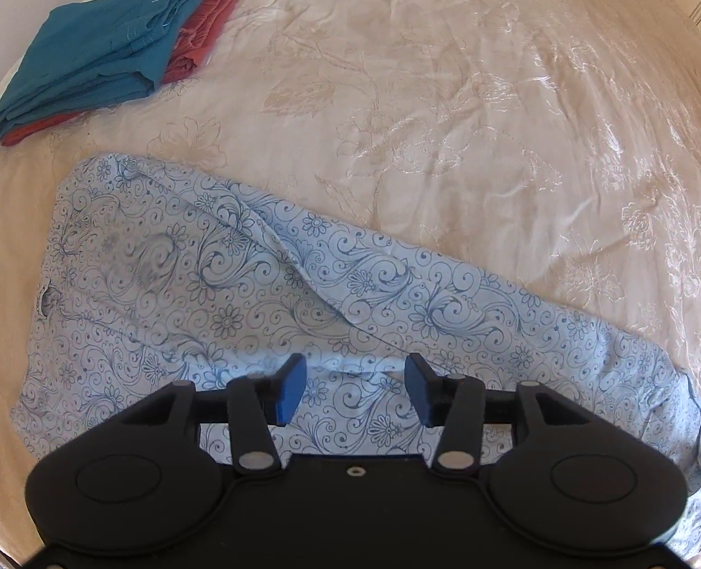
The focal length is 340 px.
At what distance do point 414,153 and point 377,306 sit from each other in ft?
0.39

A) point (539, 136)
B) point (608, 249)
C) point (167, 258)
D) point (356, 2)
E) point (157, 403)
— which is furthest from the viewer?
point (356, 2)

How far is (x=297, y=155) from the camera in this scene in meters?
0.23

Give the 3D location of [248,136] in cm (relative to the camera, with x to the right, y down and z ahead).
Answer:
(-7.7, -11.1, 23.0)

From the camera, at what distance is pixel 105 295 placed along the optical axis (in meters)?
0.20

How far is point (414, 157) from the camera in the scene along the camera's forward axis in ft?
0.77

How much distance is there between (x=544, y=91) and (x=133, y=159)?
0.40 metres

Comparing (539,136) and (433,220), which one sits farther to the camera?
(539,136)

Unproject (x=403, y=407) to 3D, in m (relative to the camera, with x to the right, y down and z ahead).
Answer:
(0.031, 0.073, 0.192)

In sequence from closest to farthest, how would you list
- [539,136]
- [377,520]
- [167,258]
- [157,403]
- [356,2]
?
[377,520]
[157,403]
[167,258]
[539,136]
[356,2]

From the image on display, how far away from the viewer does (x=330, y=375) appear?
194mm

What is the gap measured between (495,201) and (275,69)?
0.22 meters

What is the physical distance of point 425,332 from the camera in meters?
0.21

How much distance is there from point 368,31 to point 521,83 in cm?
16.5

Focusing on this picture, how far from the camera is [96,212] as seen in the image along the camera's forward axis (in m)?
0.21

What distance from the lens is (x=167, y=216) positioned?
0.700 ft

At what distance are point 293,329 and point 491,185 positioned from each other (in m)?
0.18

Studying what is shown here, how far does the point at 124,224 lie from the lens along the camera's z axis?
0.692ft

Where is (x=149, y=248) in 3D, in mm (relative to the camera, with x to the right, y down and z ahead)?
(-140, -25, 207)

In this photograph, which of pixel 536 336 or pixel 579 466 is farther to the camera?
pixel 536 336

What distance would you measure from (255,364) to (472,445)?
0.15 m

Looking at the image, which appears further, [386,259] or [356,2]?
[356,2]

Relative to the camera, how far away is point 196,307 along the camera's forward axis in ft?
0.66
